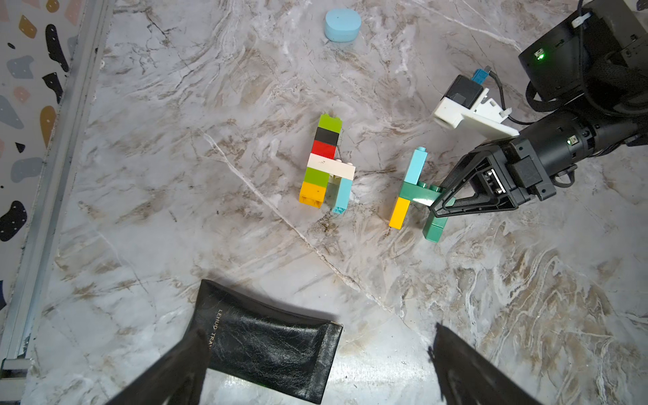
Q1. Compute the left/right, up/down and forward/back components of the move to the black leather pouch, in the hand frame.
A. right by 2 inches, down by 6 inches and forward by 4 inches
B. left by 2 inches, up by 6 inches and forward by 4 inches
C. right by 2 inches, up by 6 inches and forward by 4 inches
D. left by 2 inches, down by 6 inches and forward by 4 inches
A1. D

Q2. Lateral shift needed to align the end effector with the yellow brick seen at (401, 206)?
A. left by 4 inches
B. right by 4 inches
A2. B

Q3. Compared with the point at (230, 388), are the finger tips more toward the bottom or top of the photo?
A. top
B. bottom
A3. A

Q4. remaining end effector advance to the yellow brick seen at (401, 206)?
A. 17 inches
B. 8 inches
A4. B

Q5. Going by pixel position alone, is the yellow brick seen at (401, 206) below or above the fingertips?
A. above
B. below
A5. A

